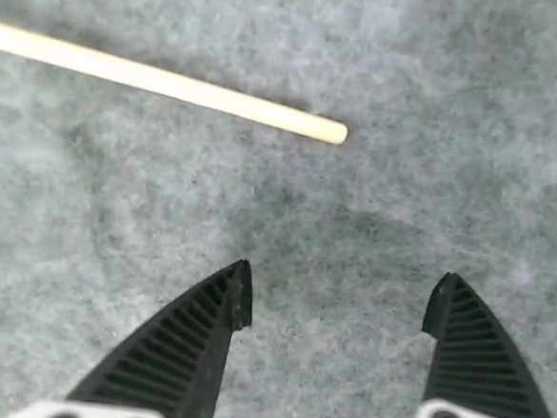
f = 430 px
### Not the pixel distance, the real one: how far is the surface at [542, 232] from the surface at [67, 387] (inches)? Reply in plain English.
Taking depth into account, the surface at [542, 232] and the surface at [67, 387] are 5.9 inches apart.

### Tell me if the surface at [542, 232] is beyond 8 inches from the camera.
no

### How far off is the surface at [256, 25] from the surface at [159, 177] (inches)? Reply in plain English.
distance from the surface at [159, 177] to the surface at [256, 25] is roughly 1.9 inches

